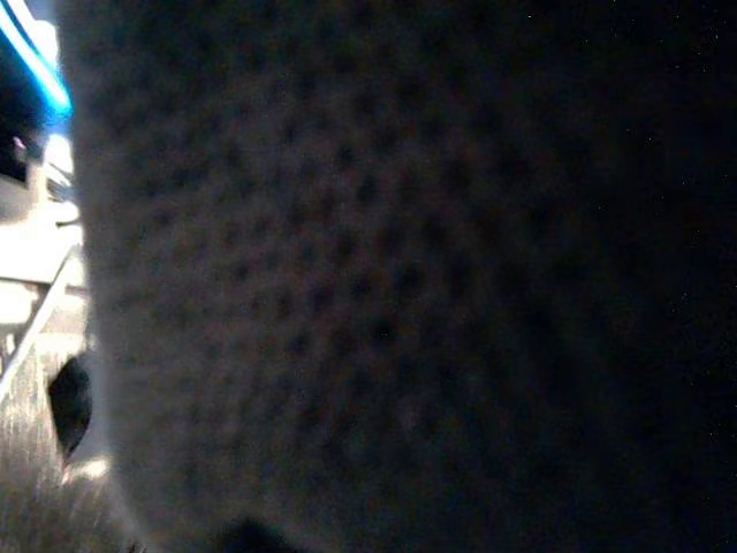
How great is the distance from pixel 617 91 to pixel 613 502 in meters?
0.06

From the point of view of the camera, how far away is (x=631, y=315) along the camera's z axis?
74 millimetres

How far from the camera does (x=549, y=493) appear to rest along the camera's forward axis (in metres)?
0.07

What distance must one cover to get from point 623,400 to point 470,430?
2.3 cm

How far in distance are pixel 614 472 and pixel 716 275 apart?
0.03 metres

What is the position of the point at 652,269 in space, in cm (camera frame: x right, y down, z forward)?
(4.2, 0.0, 6.9)

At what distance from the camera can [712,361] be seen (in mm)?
72

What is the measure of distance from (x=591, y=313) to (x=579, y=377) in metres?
0.01

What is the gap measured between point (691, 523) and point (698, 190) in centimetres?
4.6

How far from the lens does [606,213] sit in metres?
0.07

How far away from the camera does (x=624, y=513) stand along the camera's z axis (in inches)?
2.70

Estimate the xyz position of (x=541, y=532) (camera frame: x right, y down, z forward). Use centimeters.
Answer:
(2.5, 3.8, 6.7)

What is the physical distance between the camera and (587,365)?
7.2cm

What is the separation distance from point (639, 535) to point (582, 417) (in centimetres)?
1.8

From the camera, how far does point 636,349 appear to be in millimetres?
72

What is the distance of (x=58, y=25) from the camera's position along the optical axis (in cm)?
7.5

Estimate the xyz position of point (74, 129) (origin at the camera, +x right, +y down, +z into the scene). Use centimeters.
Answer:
(-4.8, -2.3, 7.7)

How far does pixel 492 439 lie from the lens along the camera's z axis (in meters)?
0.07
